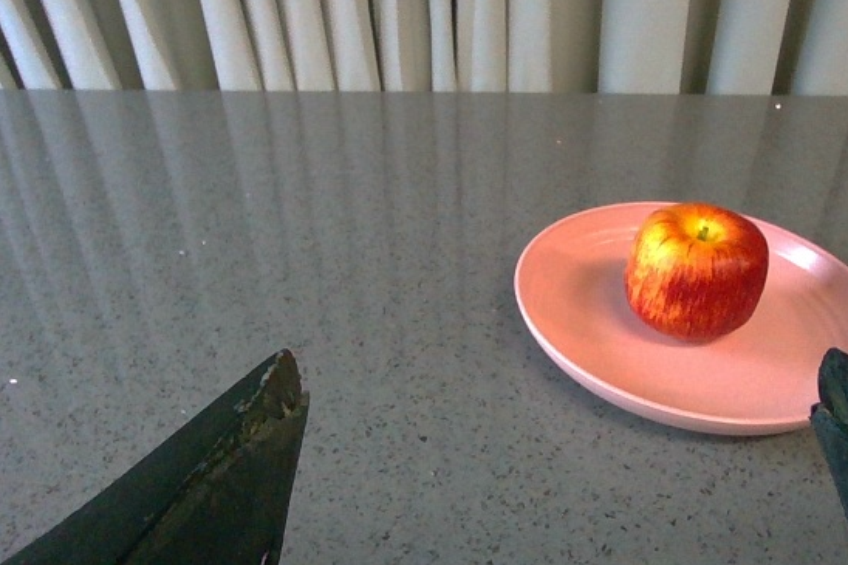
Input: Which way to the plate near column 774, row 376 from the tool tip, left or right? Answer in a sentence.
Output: Aligning the TCP with the plate near column 774, row 376 requires a shift to the right.
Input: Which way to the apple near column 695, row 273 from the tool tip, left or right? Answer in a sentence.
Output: Aligning the TCP with the apple near column 695, row 273 requires a shift to the right.
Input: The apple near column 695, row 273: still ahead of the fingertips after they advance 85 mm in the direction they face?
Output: Yep.
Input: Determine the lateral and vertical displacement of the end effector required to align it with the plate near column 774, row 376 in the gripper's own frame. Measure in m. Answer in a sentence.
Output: To center the plate near column 774, row 376 on the tool axis, the gripper moves 0.13 m right and 0.15 m down.
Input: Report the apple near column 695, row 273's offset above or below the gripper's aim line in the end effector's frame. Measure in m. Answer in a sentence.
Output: For the arm to point straight at the apple near column 695, row 273, its up/down shift in gripper coordinates is 0.10 m down.
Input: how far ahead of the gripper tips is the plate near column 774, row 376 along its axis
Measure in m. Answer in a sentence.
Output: To be level with the plate near column 774, row 376, the gripper must still advance 0.15 m.
